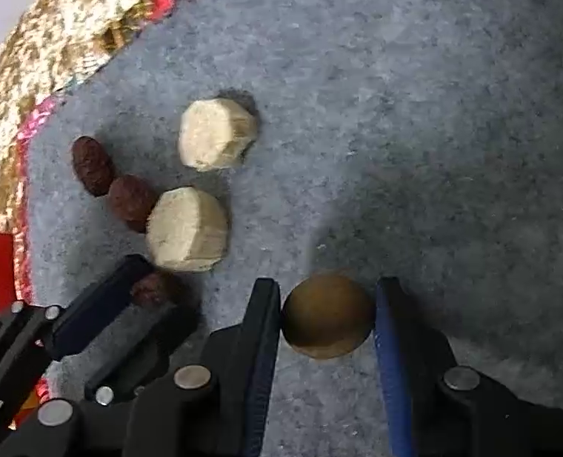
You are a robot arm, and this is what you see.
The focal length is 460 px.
nearest to cam (the spot at (206,309)|the small round brown fruit at pixel (329,317)) = small round brown fruit at pixel (329,317)
estimated 3D distance, the spot at (206,309) to the small round brown fruit at pixel (329,317) (millimetres) = 65
distance the spot at (112,368) to the spot at (366,290) (millimetres) = 96
depth to the spot at (181,266) (millimetres) = 163
